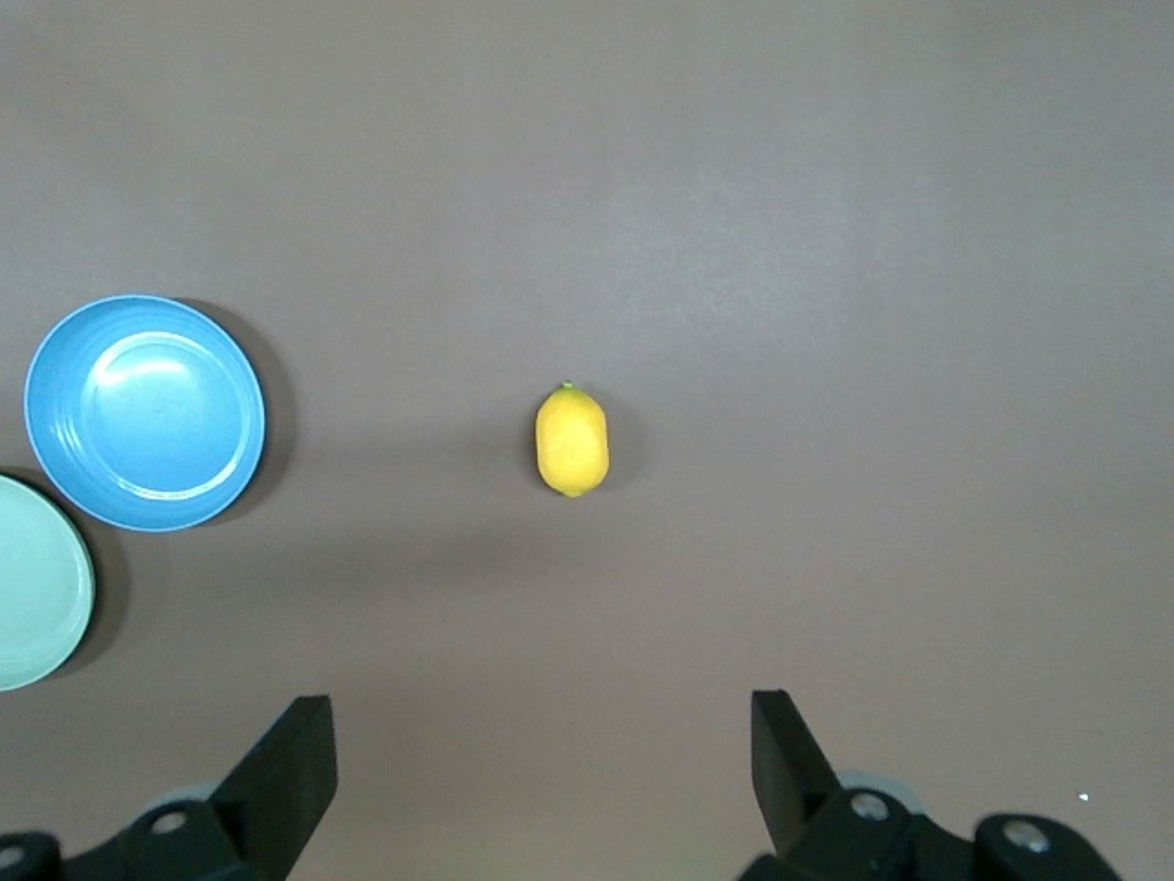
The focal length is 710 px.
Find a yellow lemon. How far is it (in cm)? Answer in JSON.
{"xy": [569, 441], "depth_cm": 55.5}
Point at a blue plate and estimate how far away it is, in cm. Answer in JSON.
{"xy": [142, 413], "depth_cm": 59.7}
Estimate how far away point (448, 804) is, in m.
0.66
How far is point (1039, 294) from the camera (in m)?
0.59
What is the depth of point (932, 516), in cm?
61.9
